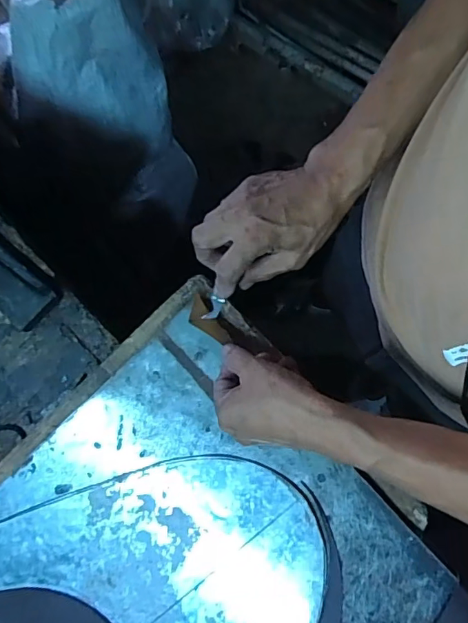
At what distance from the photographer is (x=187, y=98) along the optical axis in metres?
1.458

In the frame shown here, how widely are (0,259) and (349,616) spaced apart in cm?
49.3

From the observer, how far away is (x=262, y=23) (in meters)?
1.471

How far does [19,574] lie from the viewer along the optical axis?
47.8 centimetres

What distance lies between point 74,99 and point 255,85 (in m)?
0.657

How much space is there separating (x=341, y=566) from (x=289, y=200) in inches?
12.77

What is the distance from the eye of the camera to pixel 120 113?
104.4cm

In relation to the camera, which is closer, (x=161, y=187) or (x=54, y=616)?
(x=54, y=616)

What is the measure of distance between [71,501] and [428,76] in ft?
1.570

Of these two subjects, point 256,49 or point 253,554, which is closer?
point 253,554

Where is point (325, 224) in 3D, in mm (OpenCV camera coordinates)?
(78, -73, 409)

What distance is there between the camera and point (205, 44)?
1398 mm

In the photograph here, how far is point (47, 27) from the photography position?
2.853ft

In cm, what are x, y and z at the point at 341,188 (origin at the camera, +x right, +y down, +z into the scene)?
(9.0, -10.1, 40.4)

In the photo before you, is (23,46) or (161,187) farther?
(161,187)

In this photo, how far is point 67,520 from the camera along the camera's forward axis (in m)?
0.477

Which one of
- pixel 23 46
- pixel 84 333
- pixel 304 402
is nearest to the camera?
pixel 304 402

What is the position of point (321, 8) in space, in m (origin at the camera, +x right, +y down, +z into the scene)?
(0.258, -0.879, 1.428)

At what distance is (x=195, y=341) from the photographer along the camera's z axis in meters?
0.475

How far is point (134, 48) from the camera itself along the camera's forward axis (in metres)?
0.987

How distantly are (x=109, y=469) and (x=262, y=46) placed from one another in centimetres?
139.9

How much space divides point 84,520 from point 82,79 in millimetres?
801

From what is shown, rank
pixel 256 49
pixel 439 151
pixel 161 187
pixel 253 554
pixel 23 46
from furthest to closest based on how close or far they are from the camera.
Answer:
pixel 256 49 > pixel 161 187 > pixel 23 46 > pixel 253 554 > pixel 439 151
